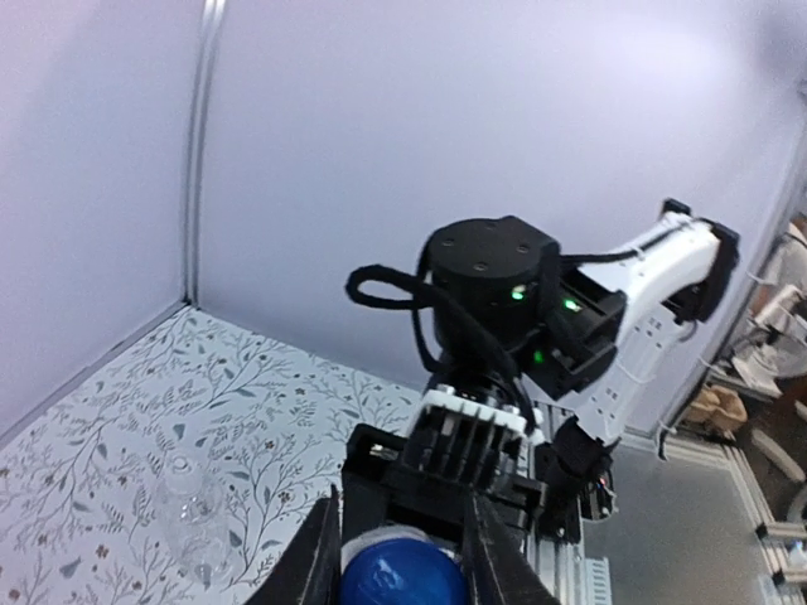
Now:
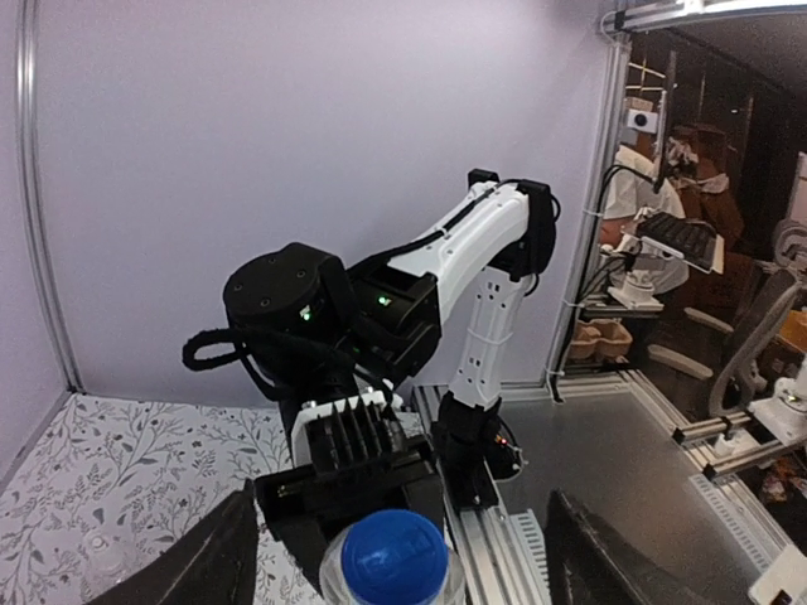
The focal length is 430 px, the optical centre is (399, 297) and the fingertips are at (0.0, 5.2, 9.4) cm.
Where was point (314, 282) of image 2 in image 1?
[537, 263]
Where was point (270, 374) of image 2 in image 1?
[441, 339]
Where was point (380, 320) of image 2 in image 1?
[572, 324]
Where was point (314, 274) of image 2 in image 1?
[537, 254]
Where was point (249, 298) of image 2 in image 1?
[460, 257]
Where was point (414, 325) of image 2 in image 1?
[598, 340]
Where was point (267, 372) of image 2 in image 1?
[440, 335]
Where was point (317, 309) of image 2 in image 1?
[528, 292]
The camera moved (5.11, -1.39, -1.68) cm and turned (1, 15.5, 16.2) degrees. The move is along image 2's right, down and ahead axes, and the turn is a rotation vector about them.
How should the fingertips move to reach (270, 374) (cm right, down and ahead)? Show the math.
Same point in image 1: (441, 339)
Lens distortion: too large to triangulate
Depth ≈ 23.9 cm
Right of the camera ≈ -7.5 cm
Down from the camera ≈ 4.5 cm
From the fingertips = (right, down, depth) − fingertips = (-7.5, 4.5, 23.9) − (0.0, 5.2, 9.4) = (-7.5, -0.7, 14.5) cm
Between the fingers? no
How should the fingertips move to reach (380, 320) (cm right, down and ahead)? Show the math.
Same point in image 1: (572, 324)
Lens distortion: too large to triangulate
Depth ≈ 30.0 cm
Right of the camera = (x − centre x) × depth / focal length = (380 − 399) × 30.0 / 430 = -1.3 cm
Down from the camera = (y − centre y) × depth / focal length = (320 − 297) × 30.0 / 430 = 1.6 cm
From the fingertips = (right, down, depth) − fingertips = (-1.3, 1.6, 30.0) − (0.0, 5.2, 9.4) = (-1.3, -3.6, 20.6) cm
Between the fingers? no
